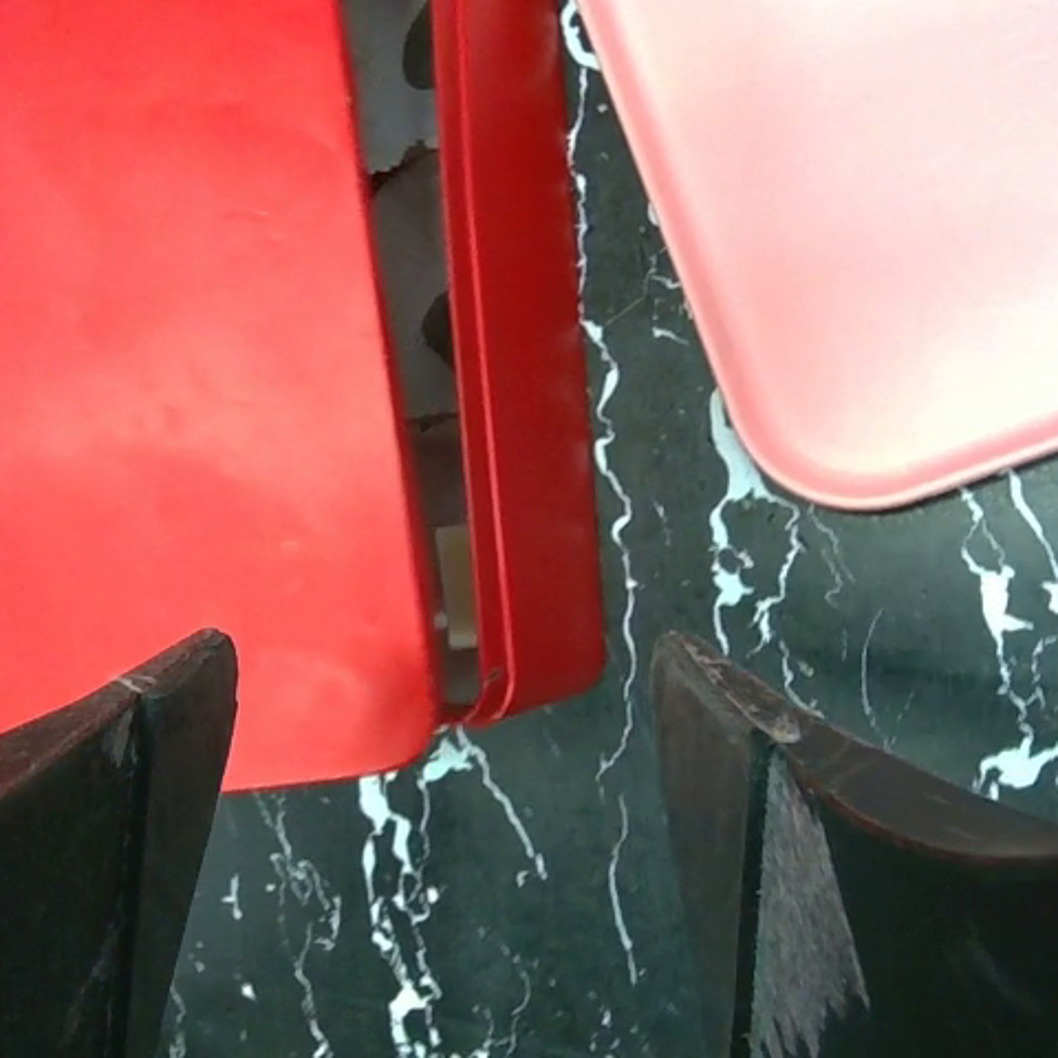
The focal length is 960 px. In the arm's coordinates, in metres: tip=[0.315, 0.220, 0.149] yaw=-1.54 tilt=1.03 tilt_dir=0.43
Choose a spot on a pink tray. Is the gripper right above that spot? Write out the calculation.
Pink tray: pixel (1041, 214)
Going straight down, the gripper lands at: (718, 616)
Gap right in the image: about 0.080 m
Gap up in the image: about 0.095 m
Image right, in the arm's axes = (cos(yaw), sin(yaw)) = (cos(-1.54), sin(-1.54)) = (0.031, -1.000)
Image up, in the arm's axes = (-sin(yaw), cos(yaw)) = (1.000, 0.031)
Move = gap right * image right + gap up * image up = 0.080 * (0.031, -1.000) + 0.095 * (1.000, 0.031) = (0.097, -0.077) m
New position = tip + move = (0.315, 0.220) + (0.097, -0.077) = (0.412, 0.143) m
Length of the move = sqrt(0.097^2 + (-0.077)^2) = 0.124 m
Lined up (within 0.02 m)? 0.124 >= 0.02, so no
